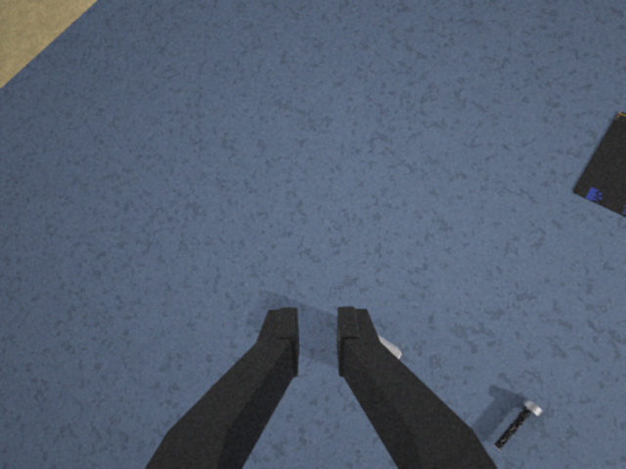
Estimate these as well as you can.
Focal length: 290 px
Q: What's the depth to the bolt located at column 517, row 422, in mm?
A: 205 mm
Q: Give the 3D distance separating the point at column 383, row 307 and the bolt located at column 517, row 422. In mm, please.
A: 118 mm
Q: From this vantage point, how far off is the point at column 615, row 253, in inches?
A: 8.9 in
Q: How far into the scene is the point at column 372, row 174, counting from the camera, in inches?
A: 10.6 in
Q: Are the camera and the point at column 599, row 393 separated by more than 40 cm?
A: no
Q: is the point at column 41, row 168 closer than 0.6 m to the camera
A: yes
